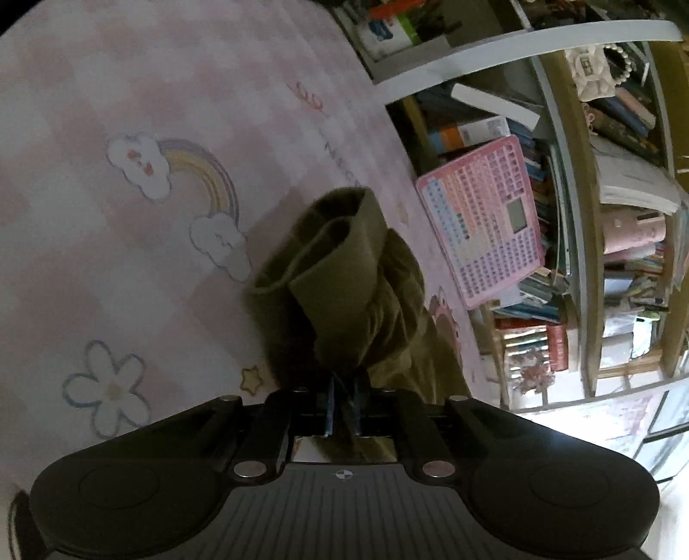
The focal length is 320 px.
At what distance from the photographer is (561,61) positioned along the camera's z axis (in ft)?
1.065

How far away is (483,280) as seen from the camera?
61.8 centimetres

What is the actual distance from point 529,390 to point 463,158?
72.7 cm

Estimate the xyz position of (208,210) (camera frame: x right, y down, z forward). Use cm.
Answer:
(-7.3, -4.6, 15.6)

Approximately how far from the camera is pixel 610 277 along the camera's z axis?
20.19 inches

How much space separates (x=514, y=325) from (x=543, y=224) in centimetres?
29.8

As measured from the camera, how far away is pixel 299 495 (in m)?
0.052

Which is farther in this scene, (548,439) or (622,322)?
(622,322)

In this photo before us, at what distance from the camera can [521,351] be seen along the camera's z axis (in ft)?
2.677

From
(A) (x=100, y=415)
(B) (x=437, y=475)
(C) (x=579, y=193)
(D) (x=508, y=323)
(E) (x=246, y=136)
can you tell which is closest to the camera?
(B) (x=437, y=475)

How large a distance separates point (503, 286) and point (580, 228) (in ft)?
0.800

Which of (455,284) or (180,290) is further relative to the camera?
(455,284)

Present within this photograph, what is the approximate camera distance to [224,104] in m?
0.173

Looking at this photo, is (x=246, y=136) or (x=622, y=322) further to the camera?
(x=622, y=322)

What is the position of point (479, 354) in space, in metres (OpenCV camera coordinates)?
(0.331, 0.141, 0.735)

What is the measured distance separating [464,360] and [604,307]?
378 millimetres

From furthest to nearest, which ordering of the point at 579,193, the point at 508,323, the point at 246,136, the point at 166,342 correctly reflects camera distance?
the point at 508,323, the point at 579,193, the point at 246,136, the point at 166,342

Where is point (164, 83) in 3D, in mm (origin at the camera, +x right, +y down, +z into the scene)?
(-103, -122, 132)

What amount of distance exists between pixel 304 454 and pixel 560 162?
0.700m

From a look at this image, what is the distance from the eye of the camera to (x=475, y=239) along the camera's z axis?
560 mm

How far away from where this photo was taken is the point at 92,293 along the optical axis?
98 millimetres

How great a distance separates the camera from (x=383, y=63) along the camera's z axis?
472mm

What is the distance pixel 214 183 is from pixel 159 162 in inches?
1.41
